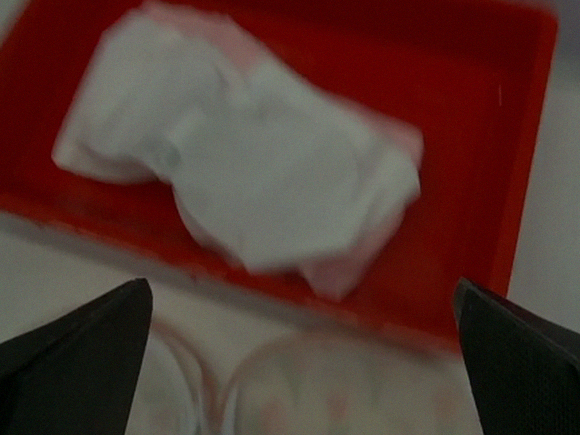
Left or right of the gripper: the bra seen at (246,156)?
Left, that's it.

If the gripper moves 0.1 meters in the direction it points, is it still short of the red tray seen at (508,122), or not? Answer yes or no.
Yes.

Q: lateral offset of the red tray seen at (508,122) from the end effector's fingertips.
Close to 0.162 meters right.

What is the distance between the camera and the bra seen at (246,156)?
Somewhere near 0.381 meters.

